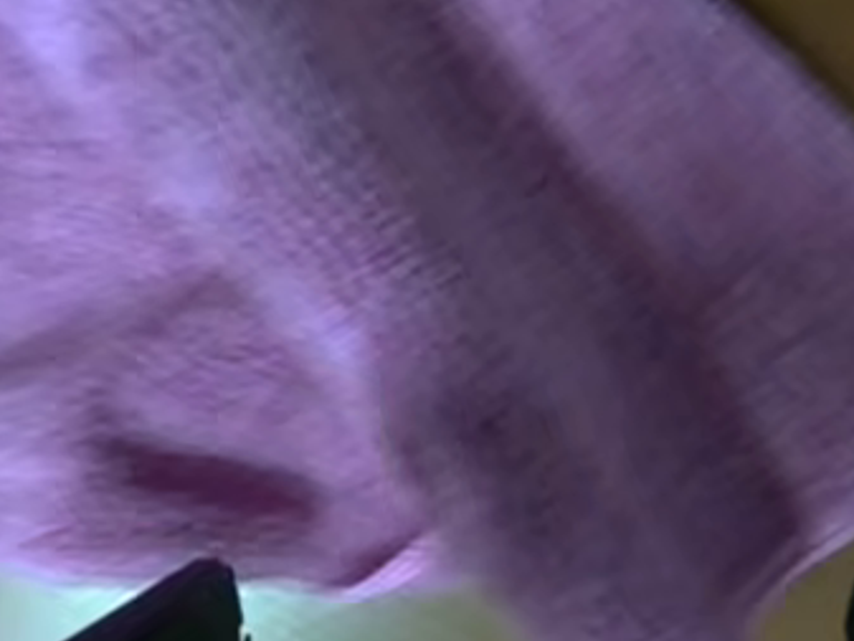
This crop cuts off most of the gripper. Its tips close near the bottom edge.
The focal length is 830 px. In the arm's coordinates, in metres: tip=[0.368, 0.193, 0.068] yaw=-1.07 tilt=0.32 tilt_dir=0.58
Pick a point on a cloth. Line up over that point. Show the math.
Cloth: pixel (568, 325)
Where the gripper would land: (543, 501)
Error right in the picture ≈ 0.004 m
Error up in the picture ≈ 0.028 m
Picture right, in the arm's axes = (cos(yaw), sin(yaw)) = (cos(-1.07), sin(-1.07)) = (0.480, -0.877)
Picture up, in the arm's axes = (-sin(yaw), cos(yaw)) = (0.877, 0.480)
Move = error right * picture right + error up * picture up = 0.004 * (0.480, -0.877) + 0.028 * (0.877, 0.480) = (0.026, 0.010) m
Target = tip + move = (0.368, 0.193) + (0.026, 0.010) = (0.394, 0.203) m
Distance to move = sqrt(0.026^2 + 0.010^2) = 0.028 m
Lined up already (within 0.02 m)? 0.028 >= 0.02, so no
